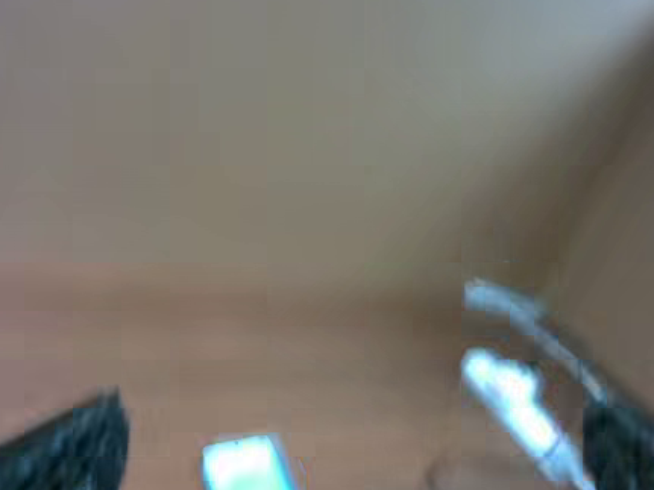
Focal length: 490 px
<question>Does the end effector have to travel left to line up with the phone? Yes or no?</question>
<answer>yes</answer>
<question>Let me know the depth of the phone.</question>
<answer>about 42.9 centimetres</answer>
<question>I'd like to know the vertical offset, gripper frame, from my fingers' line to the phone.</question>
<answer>down: 30.0 centimetres</answer>
